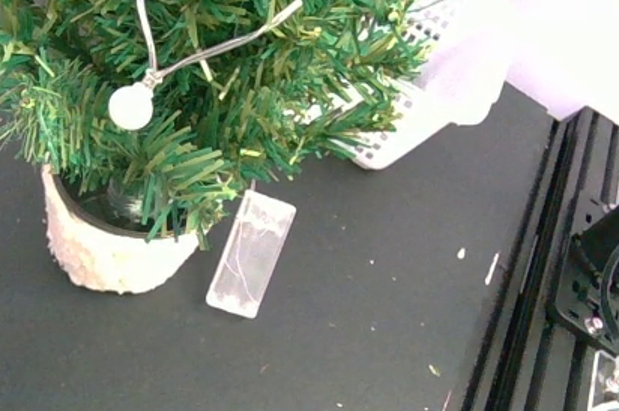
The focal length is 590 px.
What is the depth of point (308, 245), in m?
0.444
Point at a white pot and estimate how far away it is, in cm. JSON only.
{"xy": [104, 258], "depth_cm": 32.4}
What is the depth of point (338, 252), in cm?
45.0
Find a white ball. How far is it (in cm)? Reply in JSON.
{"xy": [131, 102], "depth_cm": 20.6}
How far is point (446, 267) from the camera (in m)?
0.481
